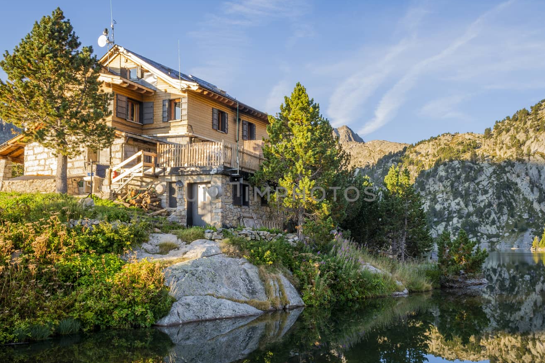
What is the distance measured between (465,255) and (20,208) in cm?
2210

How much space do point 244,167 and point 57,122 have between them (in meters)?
10.2

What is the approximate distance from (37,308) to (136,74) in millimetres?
22308

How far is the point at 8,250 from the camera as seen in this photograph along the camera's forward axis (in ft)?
41.4

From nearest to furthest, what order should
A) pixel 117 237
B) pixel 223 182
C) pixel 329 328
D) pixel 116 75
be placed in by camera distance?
pixel 329 328 → pixel 117 237 → pixel 223 182 → pixel 116 75

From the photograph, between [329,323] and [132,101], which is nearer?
[329,323]

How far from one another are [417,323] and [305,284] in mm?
5536

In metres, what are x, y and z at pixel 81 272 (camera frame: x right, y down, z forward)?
(-5.86, 2.78, 13.21)

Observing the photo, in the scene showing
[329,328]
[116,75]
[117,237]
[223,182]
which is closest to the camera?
[329,328]

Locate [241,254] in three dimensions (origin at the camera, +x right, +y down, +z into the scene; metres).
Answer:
(-1.26, 2.98, 17.47)

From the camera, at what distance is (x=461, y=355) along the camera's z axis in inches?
404

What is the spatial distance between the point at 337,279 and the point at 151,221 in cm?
872

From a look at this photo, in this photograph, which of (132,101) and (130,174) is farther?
(132,101)

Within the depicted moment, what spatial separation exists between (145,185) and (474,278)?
20563 millimetres

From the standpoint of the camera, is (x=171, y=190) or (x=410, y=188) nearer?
(x=171, y=190)

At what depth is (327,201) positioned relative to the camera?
21164mm

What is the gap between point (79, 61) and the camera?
23827 mm

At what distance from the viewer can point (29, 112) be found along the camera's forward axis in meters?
23.2

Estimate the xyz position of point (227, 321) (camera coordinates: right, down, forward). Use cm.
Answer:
(-150, 464, 1416)

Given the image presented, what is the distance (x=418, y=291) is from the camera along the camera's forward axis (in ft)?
74.9

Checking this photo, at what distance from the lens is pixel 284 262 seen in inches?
732

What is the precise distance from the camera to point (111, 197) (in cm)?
2343

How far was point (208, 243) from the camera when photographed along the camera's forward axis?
690 inches
